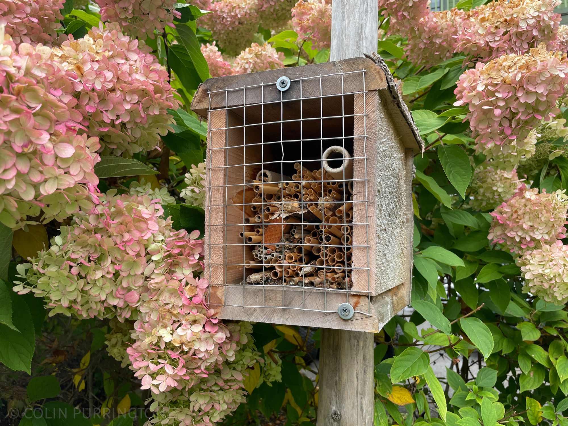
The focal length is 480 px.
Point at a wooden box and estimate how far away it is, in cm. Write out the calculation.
Pixel: (309, 193)
Edges: (305, 66), (311, 325)
Size in the image = sqrt((311 - 305)^2 + (325 - 66)^2) = 259 px
Actual size ≈ 18.8 cm
Depth = focal length * actual size / size in the image = 480 * 18.8 / 259 = 34.8 cm
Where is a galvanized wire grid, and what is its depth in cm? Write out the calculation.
Pixel: (285, 199)
Edges: (290, 81), (297, 308)
Size in the image = sqrt((297 - 290)^2 + (308 - 81)^2) = 227 px
Actual size ≈ 16.6 cm
Depth = focal length * actual size / size in the image = 480 * 16.6 / 227 = 35.1 cm
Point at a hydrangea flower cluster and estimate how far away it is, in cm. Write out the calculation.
Pixel: (110, 259)
Edges: (18, 292), (192, 234)
Size in the image = sqrt((192 - 18)^2 + (292 - 234)^2) = 183 px
Actual size ≈ 12.5 cm
Depth = focal length * actual size / size in the image = 480 * 12.5 / 183 = 32.8 cm
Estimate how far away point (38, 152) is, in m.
0.253
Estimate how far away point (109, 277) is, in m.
0.320
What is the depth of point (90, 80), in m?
0.309
